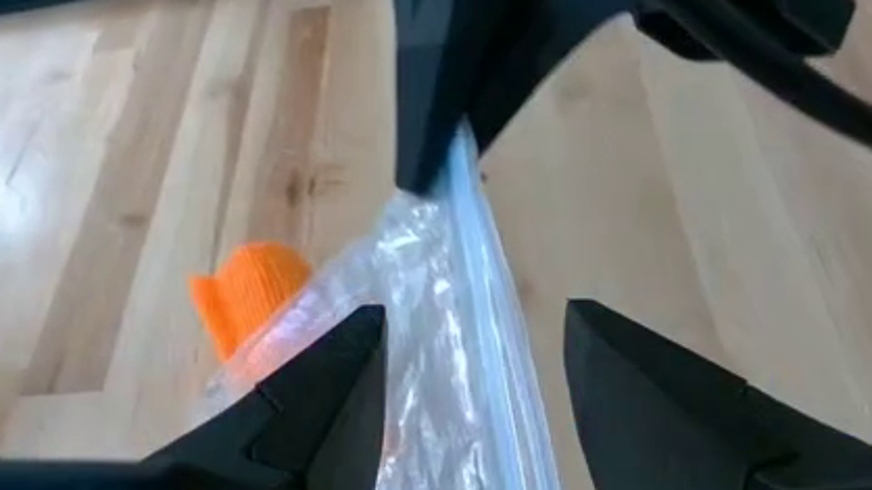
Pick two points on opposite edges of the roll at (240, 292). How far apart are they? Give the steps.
Actual size ~ 4.7 cm
Opposite edges: (203, 325), (291, 248)
Size in the image = sqrt((291 - 203)**2 + (325 - 248)**2) = 117 px
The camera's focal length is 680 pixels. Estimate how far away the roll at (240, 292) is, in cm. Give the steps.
Depth = focal length * actual size / size in the image = 680 * 4.7 / 117 = 27.3 cm
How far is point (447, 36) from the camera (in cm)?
15.5
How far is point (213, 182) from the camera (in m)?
0.376
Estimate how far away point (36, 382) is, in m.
0.319
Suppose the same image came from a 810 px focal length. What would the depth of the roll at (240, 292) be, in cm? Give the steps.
Depth = focal length * actual size / size in the image = 810 * 4.7 / 117 = 32.5 cm
